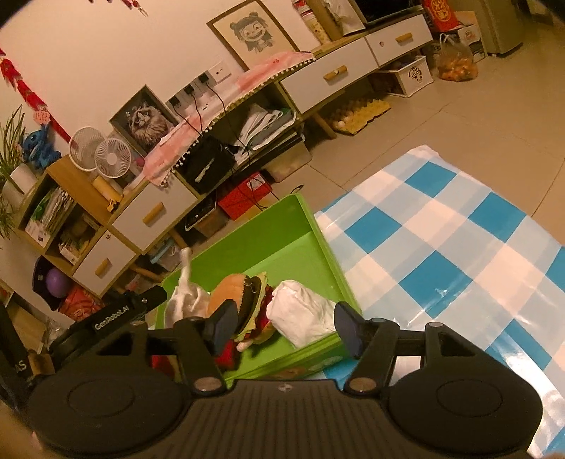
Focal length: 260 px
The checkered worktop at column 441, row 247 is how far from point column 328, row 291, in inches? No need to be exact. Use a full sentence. A straight line from point column 328, row 291 to the checkered worktop at column 441, row 247 would be 5 inches long.
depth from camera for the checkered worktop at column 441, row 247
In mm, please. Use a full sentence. The checkered worktop at column 441, row 247 sits 237 millimetres from the camera.
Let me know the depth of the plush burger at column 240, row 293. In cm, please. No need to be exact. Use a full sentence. The plush burger at column 240, row 293 sits 25 centimetres from the camera.
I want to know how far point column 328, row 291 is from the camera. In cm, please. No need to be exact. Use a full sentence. Along the camera's viewing axis, point column 328, row 291 is 29 centimetres out.
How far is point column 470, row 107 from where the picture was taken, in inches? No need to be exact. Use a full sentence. In camera coordinates, point column 470, row 107 has a depth of 31 inches.
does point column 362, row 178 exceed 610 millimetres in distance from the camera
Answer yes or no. Yes
